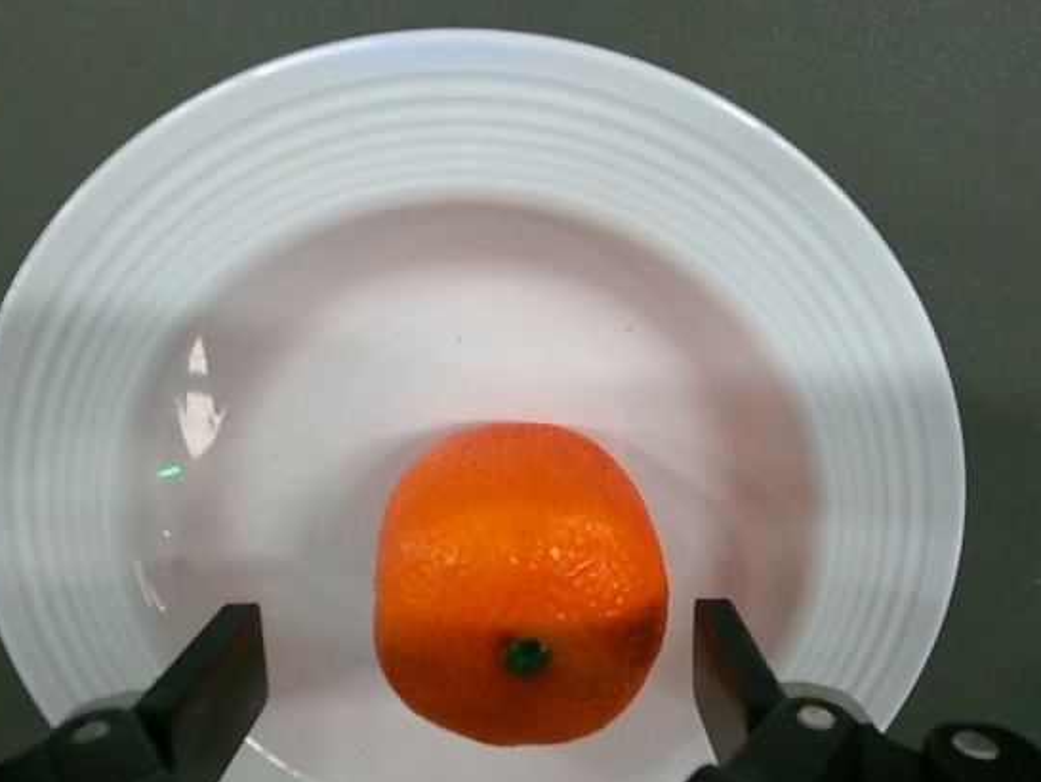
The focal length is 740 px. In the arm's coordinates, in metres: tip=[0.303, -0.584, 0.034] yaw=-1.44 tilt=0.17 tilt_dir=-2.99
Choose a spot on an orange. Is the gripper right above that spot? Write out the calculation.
Orange: at (521, 607)
Going straight down, the gripper lands at: (481, 650)
Offset right in the picture ≈ 0.009 m
Offset up in the picture ≈ 0.026 m
Picture right, in the arm's axes = (cos(yaw), sin(yaw)) = (cos(-1.44), sin(-1.44)) = (0.130, -0.991)
Picture up, in the arm's axes = (-sin(yaw), cos(yaw)) = (0.991, 0.130)
Move = offset right × picture right + offset up × picture up = 0.009 × (0.130, -0.991) + 0.026 × (0.991, 0.130) = (0.027, -0.006) m
Target = tip + move = (0.303, -0.584) + (0.027, -0.006) = (0.330, -0.590) m
Distance to move = √(0.027² + (-0.006)²) = 0.028 m
Lined up (within 0.02 m)? 0.028 ≥ 0.02, so no
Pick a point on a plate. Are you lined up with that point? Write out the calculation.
Plate: at (466, 117)
Going straight down, the gripper lands at: (481, 650)
Offset right in the picture ≈ 0.000 m
Offset up in the picture ≈ 0.113 m
Picture right, in the arm's axes = (cos(yaw), sin(yaw)) = (cos(-1.44), sin(-1.44)) = (0.130, -0.991)
Picture up, in the arm's axes = (-sin(yaw), cos(yaw)) = (0.991, 0.130)
Move = offset right × picture right + offset up × picture up = 0.000 × (0.130, -0.991) + 0.113 × (0.991, 0.130) = (0.112, 0.015) m
Target = tip + move = (0.303, -0.584) + (0.112, 0.015) = (0.415, -0.569) m
Distance to move = √(0.112² + 0.015²) = 0.113 m
Lined up (within 0.02 m)? 0.113 ≥ 0.02, so no
